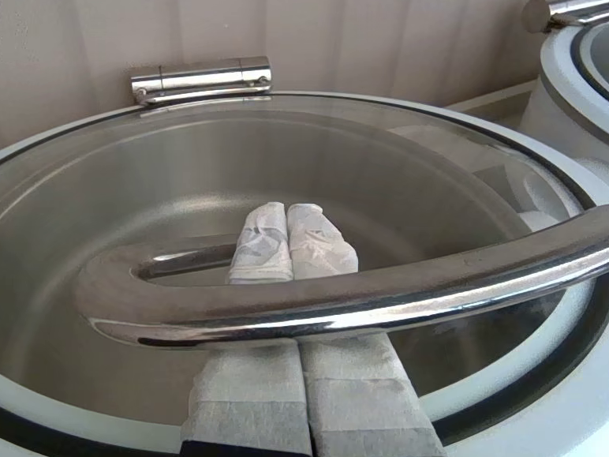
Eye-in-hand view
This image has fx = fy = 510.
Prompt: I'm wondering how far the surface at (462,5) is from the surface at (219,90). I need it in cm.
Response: Around 29.7 centimeters.

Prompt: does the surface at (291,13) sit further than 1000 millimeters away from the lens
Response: No.

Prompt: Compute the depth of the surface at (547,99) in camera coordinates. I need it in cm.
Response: Around 45.1 centimeters.

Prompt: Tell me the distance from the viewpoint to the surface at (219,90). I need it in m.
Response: Around 0.412 meters.

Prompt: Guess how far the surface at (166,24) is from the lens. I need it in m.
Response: Around 0.411 meters.

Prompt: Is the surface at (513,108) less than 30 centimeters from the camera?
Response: No.

